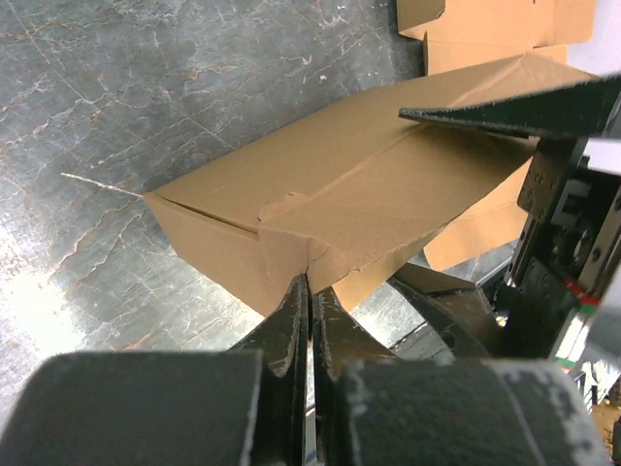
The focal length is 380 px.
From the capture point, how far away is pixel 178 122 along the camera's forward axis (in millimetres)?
324

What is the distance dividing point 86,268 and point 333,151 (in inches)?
8.68

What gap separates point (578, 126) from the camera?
0.446 ft

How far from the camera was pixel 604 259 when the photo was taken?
5.43 inches

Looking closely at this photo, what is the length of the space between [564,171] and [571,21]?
624 mm

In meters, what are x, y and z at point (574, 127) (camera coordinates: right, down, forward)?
(0.095, -0.039, 0.138)

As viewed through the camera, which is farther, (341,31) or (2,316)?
(341,31)

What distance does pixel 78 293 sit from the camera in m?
0.302

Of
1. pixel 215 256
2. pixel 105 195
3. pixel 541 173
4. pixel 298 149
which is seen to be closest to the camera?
pixel 541 173

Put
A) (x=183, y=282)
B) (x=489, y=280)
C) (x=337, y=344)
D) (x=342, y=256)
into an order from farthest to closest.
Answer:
(x=489, y=280) > (x=183, y=282) > (x=342, y=256) > (x=337, y=344)

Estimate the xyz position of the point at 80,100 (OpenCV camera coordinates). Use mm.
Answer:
(-178, -100, 283)

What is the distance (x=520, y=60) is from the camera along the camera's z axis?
0.885 feet

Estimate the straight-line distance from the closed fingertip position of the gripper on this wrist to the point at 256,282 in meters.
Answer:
0.050

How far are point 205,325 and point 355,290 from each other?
0.736 ft

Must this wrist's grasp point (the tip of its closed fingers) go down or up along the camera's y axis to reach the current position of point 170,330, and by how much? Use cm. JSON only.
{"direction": "down", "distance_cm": 6.9}

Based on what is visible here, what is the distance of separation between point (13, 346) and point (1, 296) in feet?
0.130

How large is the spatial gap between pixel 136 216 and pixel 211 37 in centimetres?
16.8

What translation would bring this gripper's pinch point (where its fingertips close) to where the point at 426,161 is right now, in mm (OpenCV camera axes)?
(59, -57, 47)

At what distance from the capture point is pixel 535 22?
59.2 cm

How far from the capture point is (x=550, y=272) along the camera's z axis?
16.5cm

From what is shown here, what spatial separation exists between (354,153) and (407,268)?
7.9 cm

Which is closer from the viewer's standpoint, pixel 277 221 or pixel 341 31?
pixel 277 221

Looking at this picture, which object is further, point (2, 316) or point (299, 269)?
point (2, 316)

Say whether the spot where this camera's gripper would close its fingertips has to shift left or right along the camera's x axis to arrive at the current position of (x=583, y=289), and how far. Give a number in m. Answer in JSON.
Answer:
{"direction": "right", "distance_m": 0.105}

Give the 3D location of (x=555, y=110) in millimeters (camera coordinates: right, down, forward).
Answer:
(93, -48, 147)

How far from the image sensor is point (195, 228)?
0.232 m

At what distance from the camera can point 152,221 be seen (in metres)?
0.325
